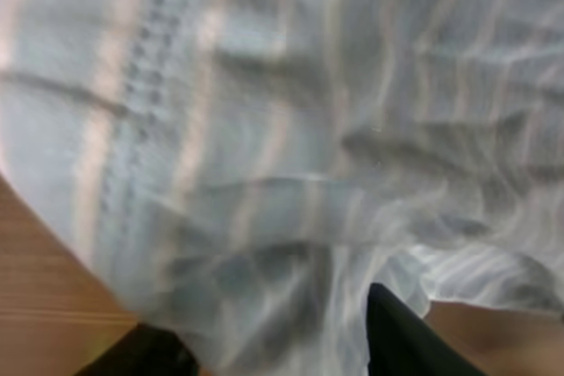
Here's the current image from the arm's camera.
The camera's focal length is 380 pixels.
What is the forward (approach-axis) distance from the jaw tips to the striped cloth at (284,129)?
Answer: 7 mm.
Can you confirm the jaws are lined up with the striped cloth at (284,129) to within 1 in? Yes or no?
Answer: No.
